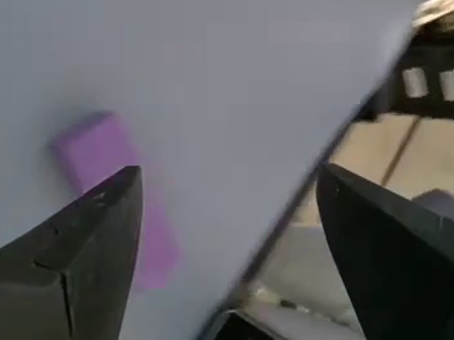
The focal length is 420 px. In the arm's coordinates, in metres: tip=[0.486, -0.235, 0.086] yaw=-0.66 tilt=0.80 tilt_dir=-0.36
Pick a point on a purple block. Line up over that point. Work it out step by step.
Purple block: at (96, 149)
Where the gripper would land: (102, 150)
Offset right in the picture ≈ -0.001 m
Offset up in the picture ≈ 0.000 m
Picture right, in the arm's axes = (cos(yaw), sin(yaw)) = (cos(-0.66), sin(-0.66)) = (0.790, -0.613)
Picture up, in the arm's axes = (-sin(yaw), cos(yaw)) = (0.613, 0.790)
Move = offset right × picture right + offset up × picture up = -0.001 × (0.790, -0.613) + 0.000 × (0.613, 0.790) = (-0.001, 0.001) m
Target = tip + move = (0.486, -0.235) + (-0.001, 0.001) = (0.485, -0.234) m
Distance to move = √((-0.001)² + 0.001²) = 0.001 m
Lined up already (within 0.02 m)? 0.001 < 0.02, so yes
